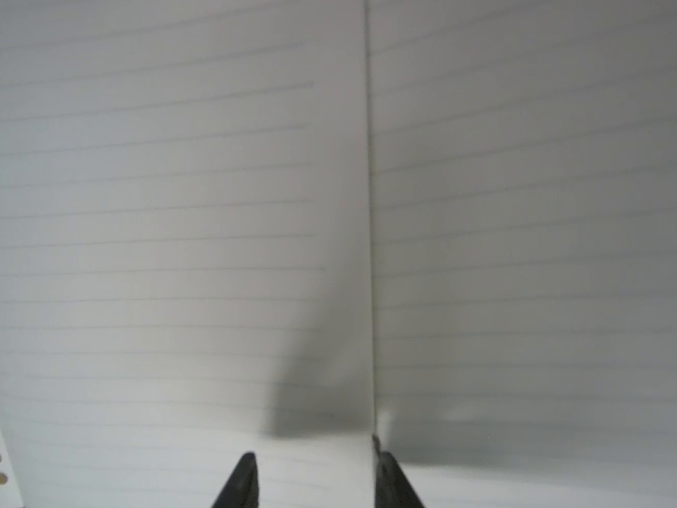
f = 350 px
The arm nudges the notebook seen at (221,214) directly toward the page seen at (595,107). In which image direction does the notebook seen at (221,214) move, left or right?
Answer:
right
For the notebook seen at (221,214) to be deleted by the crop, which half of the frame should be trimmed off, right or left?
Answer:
left
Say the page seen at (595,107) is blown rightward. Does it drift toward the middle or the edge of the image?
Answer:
the edge
